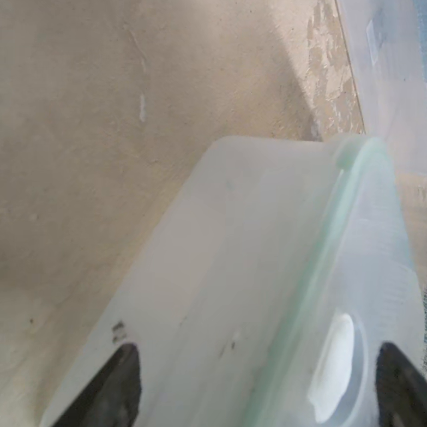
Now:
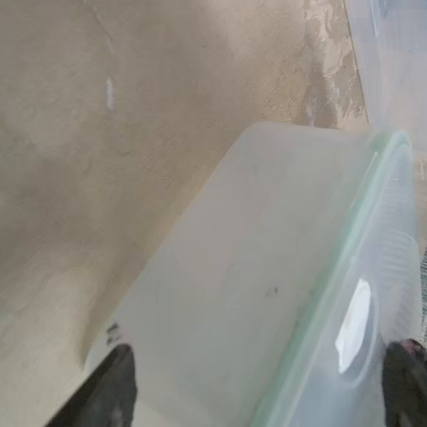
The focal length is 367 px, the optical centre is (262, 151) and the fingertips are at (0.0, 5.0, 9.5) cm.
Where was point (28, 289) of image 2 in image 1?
[68, 283]
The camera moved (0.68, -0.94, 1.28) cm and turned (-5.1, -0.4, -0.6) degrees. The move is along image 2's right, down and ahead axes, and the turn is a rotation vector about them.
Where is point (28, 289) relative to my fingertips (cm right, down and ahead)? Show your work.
Match in image 1: (68, 283)
Lens distortion: small
Corrected for the turn = (68, 283) rotated by (5.1, 0.4, 0.6) degrees = (75, 245)
Parallax in x = 75 - 28 = 47 px
Pixels from centre = 75 - 262 = -187 px
Depth = (focal length × move right - pixels from centre × move ahead) / parallax = (367 × 0.68 - (-187) × 1.28) / 47 = (249.56 - (-239.36)) / 47 = 488.92 / 47 = 10.4 cm
Right of the camera ≈ -6.6 cm
Down from the camera ≈ 3.7 cm
Offset = (right, down, depth) - fingertips = (-6.6, 3.7, 10.4) - (0.0, 5.0, 9.5) = (-6.6, -1.3, 0.9) cm
Is that point where the fingertips would close? no
